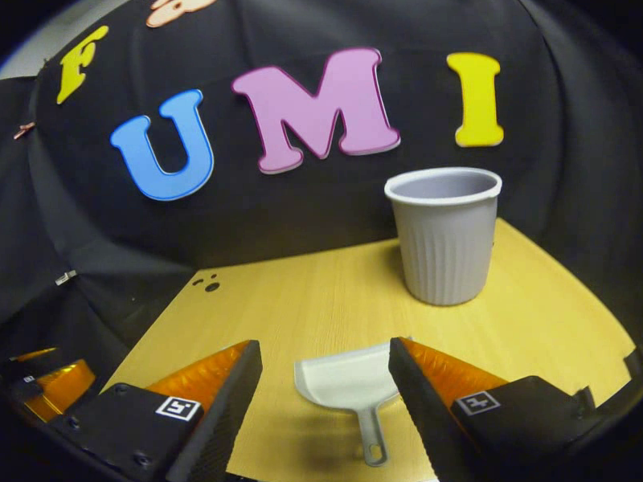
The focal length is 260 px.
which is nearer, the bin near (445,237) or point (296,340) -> bin near (445,237)
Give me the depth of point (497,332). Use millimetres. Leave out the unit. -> 358
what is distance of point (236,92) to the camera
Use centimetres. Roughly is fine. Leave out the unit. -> 42
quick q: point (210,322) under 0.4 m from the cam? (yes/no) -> no
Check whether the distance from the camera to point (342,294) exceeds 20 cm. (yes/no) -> yes
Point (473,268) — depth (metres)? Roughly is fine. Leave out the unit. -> 0.38
